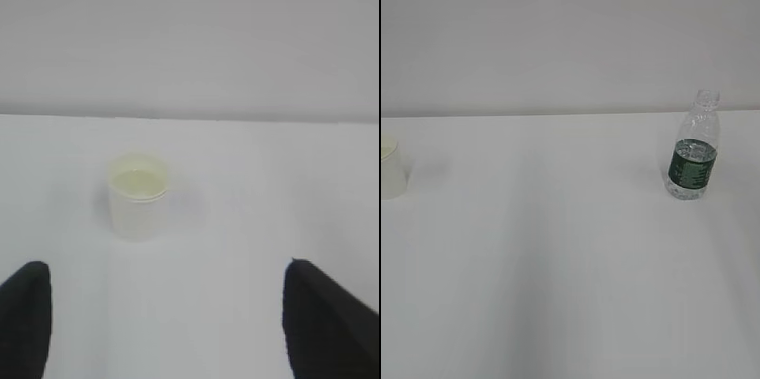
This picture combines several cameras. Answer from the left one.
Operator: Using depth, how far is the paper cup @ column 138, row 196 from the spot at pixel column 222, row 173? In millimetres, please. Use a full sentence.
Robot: The Euclidean distance from the paper cup @ column 138, row 196 to the spot at pixel column 222, row 173 measures 195 mm.
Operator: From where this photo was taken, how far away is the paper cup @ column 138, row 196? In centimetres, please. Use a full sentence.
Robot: Relative to the camera, the paper cup @ column 138, row 196 sits at a depth of 46.2 cm.
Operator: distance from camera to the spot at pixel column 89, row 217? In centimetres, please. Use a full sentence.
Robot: The spot at pixel column 89, row 217 is at a depth of 54.0 cm.
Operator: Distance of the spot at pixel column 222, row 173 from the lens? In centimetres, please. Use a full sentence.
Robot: The camera is separated from the spot at pixel column 222, row 173 by 63.0 cm.
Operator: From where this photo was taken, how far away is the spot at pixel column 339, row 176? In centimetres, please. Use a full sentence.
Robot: In this image, the depth of the spot at pixel column 339, row 176 is roughly 65.9 cm.
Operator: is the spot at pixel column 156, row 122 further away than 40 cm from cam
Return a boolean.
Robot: True
